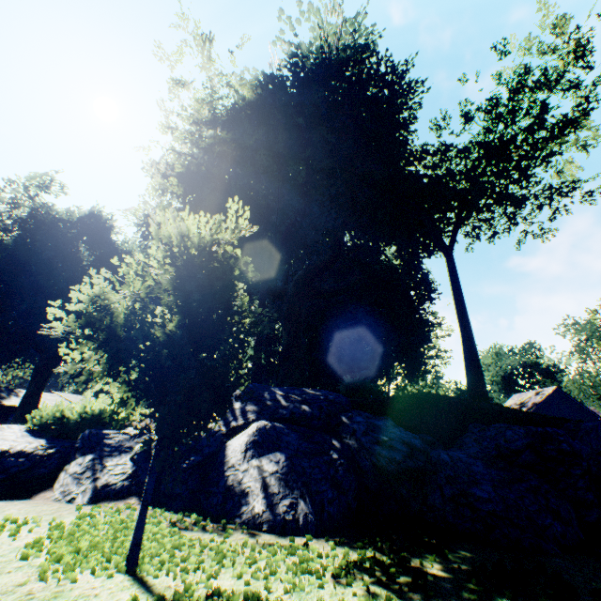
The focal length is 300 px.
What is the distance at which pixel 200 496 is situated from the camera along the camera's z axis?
6.49 metres

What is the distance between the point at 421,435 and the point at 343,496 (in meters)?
3.16

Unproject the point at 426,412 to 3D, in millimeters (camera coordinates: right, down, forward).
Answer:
(3750, 3332, 8922)

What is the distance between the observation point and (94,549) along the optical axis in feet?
13.3

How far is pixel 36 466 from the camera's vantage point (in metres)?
7.13

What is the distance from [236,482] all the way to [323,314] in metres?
27.3

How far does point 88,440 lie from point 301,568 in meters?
6.80

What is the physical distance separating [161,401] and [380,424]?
224 inches

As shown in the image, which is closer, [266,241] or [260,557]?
[260,557]

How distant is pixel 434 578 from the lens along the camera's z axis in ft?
12.8

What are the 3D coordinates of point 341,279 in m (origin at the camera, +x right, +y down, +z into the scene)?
(4.37, -2.26, 32.12)

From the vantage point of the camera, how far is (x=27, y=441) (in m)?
7.74

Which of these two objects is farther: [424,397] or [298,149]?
[298,149]

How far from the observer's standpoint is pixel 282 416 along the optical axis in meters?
8.03

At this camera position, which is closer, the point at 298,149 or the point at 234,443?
the point at 234,443

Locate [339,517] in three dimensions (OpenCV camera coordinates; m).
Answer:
(0.77, 4.30, 5.94)

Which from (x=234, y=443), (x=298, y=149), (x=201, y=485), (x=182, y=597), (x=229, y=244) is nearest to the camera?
(x=182, y=597)

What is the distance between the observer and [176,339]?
13.7 ft

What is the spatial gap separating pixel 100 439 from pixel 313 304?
89.5ft

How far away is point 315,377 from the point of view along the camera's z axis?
36781 mm

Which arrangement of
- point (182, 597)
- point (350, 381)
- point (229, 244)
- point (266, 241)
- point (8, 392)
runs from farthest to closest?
point (8, 392) > point (266, 241) > point (350, 381) > point (229, 244) > point (182, 597)

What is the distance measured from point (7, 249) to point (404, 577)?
132ft

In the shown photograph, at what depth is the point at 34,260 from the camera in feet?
103
